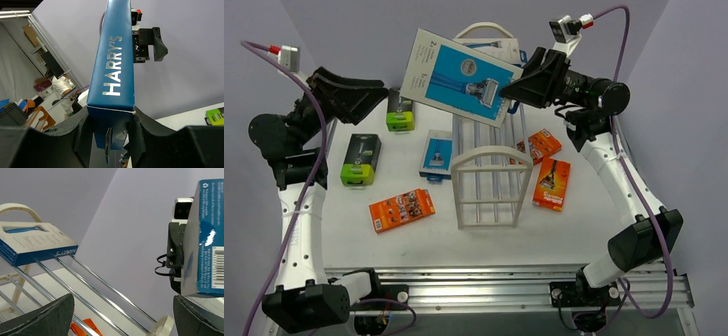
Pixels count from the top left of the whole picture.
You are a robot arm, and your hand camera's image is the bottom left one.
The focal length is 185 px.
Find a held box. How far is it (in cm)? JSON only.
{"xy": [215, 237], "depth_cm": 16.8}
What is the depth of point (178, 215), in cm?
42.2
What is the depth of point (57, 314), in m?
0.115
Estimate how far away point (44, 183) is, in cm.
61.5
